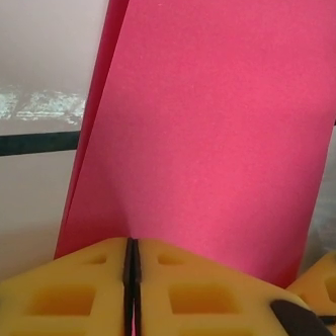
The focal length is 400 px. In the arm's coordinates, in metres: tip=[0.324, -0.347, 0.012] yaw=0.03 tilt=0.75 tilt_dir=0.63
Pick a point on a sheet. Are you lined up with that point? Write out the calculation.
Sheet: pixel (221, 98)
Going straight down, the gripper lands at: (126, 252)
Error right in the image ≈ 0.030 m
Error up in the image ≈ 0.037 m
Image right, in the arm's axes = (cos(yaw), sin(yaw)) = (cos(0.03), sin(0.03)) = (1.000, 0.030)
Image up, in the arm's axes = (-sin(yaw), cos(yaw)) = (-0.030, 1.000)
Move = error right × image right + error up × image up = 0.030 × (1.000, 0.030) + 0.037 × (-0.030, 1.000) = (0.029, 0.038) m
New position = tip + move = (0.324, -0.347) + (0.029, 0.038) = (0.353, -0.309) m
Distance to move = √(0.029² + 0.038²) = 0.048 m
Lined up (within 0.02 m)? 0.048 ≥ 0.02, so no
